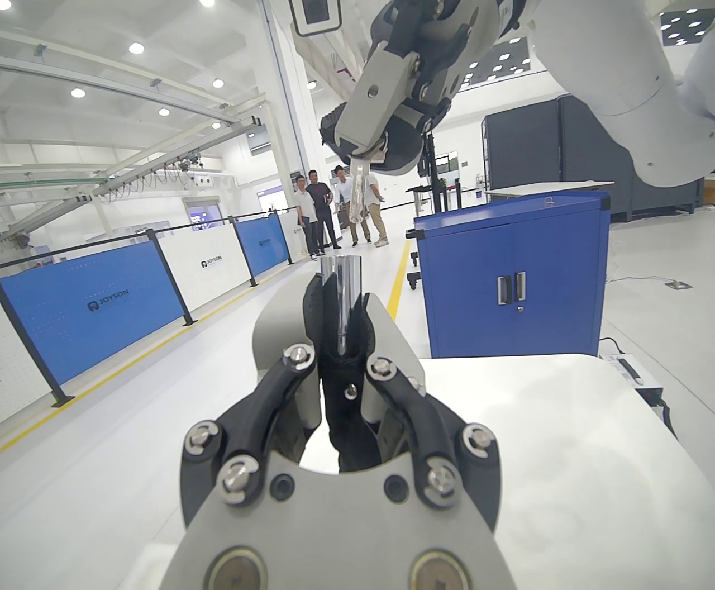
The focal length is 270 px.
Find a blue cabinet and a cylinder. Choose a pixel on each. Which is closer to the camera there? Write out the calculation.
Blue cabinet: pixel (510, 280), depth ~ 97.0 cm
Cylinder: pixel (341, 291), depth ~ 11.8 cm
Compare the depths: 11.8 < 97.0
Closer: cylinder
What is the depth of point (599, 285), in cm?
89.9
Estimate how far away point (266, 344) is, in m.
0.094
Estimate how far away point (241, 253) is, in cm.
437.0
